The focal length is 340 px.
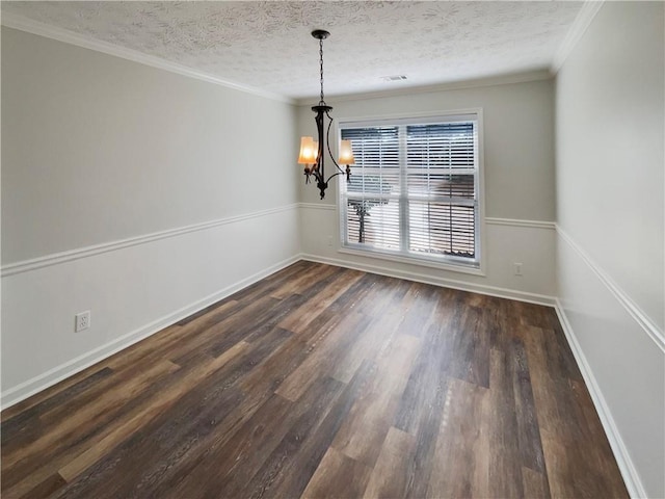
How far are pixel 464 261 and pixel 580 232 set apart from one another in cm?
169

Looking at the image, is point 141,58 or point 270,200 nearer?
point 141,58

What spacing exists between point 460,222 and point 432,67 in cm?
178

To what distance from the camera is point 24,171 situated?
7.16 ft

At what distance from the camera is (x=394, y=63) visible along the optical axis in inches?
122

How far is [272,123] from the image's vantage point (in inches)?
176

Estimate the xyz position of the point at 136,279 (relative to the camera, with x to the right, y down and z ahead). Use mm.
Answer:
(-1731, 262, 2961)

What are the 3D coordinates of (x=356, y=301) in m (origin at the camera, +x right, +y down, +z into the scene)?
(0.27, 0.59, 3.77)

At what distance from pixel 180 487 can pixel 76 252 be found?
1.85 m

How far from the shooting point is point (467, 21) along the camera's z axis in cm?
223

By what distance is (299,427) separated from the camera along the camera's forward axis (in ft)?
6.46

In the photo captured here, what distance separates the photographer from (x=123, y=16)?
209 centimetres

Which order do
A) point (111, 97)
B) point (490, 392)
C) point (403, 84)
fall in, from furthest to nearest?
1. point (403, 84)
2. point (111, 97)
3. point (490, 392)

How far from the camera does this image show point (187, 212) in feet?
11.2

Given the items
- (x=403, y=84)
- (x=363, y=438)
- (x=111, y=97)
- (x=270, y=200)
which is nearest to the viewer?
(x=363, y=438)

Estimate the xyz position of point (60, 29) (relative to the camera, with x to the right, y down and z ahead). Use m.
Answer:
(-1.82, -1.48, 2.25)

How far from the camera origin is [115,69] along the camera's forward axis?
2645mm

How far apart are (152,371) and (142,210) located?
54.3 inches

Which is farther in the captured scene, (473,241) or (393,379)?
(473,241)

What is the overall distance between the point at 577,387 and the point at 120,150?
3.82 m

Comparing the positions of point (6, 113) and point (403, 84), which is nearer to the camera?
point (6, 113)

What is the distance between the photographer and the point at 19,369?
2.24 meters

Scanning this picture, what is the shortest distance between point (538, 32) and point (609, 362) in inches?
89.3
